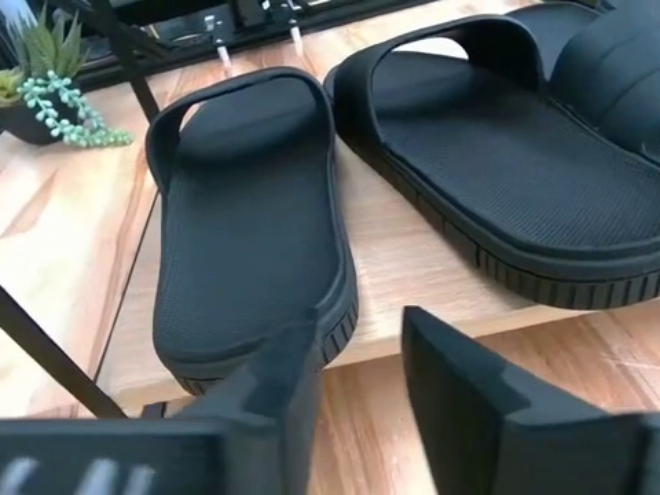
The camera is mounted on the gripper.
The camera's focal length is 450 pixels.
* **greater camera distance (point 10,216, point 520,274):** point 10,216
* **measured depth of point 40,135:** 50 centimetres
* **point 28,454 range from camera:** 3 centimetres
* **point 475,191 depth (from camera):** 19 centimetres
* **sensor-to-point 264,297 distance:** 16 centimetres
* **point 510,288 depth estimate:** 17 centimetres
* **real distance point 520,274 to point 28,454:** 15 centimetres
